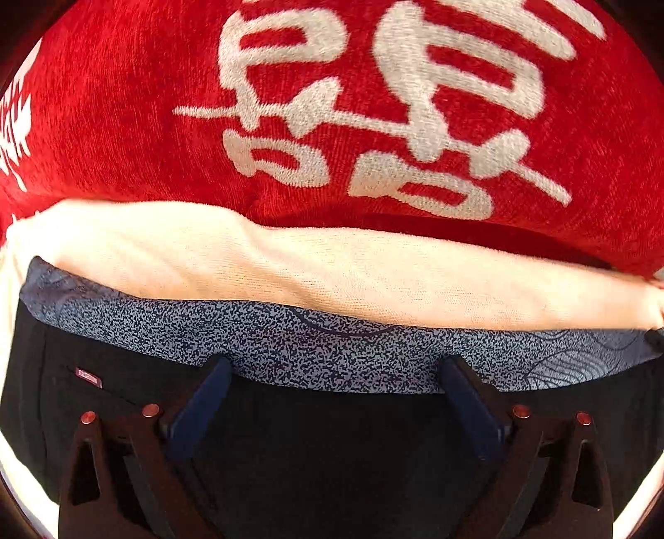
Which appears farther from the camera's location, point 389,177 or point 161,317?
point 161,317

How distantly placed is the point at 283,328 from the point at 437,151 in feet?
0.29

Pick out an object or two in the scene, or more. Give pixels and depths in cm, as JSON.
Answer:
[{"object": "speckled blue-grey waistband", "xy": [332, 353], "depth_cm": 10.4}, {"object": "cream cloth", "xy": [332, 274], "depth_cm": 10.0}]

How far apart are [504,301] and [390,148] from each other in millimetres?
80

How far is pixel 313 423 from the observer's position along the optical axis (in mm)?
98

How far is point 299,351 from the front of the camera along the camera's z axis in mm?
105

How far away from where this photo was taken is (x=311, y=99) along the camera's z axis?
0.07m

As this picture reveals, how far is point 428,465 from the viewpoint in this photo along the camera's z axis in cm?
8.6

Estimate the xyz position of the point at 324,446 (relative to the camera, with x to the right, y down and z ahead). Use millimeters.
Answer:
(-4, 69, 93)

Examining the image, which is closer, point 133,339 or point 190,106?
point 190,106

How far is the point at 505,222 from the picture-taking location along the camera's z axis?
0.08 metres

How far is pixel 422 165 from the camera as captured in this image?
2.98 inches

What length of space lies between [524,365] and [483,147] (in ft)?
0.34

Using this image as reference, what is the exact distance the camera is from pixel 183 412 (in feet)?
0.21

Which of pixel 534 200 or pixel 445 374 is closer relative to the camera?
pixel 534 200

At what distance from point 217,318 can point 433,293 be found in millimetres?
94

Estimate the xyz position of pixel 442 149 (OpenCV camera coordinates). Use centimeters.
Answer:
(3.5, -4.2, 6.9)

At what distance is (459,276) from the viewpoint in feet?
0.32
